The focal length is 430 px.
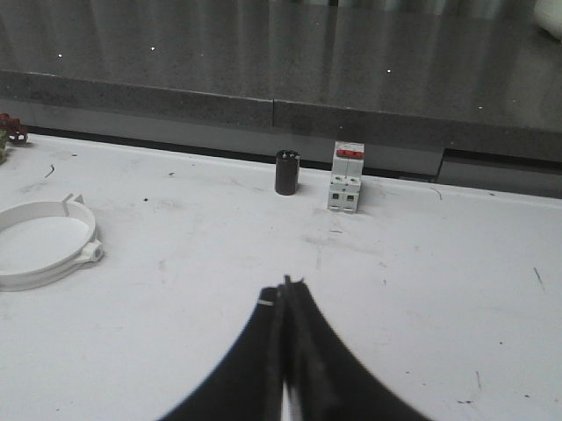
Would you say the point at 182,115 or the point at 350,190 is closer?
the point at 350,190

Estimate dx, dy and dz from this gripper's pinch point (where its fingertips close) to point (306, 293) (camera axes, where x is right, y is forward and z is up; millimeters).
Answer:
(4, -10, 9)

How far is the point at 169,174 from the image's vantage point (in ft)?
1.890

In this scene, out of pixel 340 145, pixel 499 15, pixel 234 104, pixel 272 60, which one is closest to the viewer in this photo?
pixel 340 145

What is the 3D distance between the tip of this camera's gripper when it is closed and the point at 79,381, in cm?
28.2

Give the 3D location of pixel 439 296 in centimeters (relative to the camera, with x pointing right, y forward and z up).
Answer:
(15.4, 41.6, -9.2)

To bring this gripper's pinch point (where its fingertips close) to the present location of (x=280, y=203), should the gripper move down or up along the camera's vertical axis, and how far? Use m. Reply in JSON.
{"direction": "up", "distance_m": 0.029}

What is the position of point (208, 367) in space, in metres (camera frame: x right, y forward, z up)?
(-0.055, 0.343, -0.132)

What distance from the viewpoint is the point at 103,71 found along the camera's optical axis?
0.611 m

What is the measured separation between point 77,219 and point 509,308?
0.458 meters

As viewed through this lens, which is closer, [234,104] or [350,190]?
[350,190]

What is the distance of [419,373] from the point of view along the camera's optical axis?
1.138 ft

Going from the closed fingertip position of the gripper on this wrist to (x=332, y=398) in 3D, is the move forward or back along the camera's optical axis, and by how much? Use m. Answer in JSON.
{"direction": "back", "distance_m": 0.051}

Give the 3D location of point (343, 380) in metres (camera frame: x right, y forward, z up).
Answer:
(0.011, 0.071, -0.029)

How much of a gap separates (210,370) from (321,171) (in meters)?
0.330

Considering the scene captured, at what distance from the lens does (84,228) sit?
481 mm

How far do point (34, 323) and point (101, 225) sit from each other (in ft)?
0.450

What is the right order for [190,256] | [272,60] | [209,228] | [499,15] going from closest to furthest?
[190,256] → [209,228] → [272,60] → [499,15]

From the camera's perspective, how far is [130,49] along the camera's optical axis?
696 mm

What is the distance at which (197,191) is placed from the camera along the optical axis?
0.546 metres

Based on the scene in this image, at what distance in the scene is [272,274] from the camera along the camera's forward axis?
43.1 centimetres

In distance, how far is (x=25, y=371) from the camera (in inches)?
13.12

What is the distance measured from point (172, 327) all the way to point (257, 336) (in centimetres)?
31.1

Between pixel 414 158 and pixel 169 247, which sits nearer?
pixel 169 247

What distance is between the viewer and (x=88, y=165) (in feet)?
1.924

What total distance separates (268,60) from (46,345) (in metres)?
0.505

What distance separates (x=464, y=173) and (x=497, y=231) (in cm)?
10.3
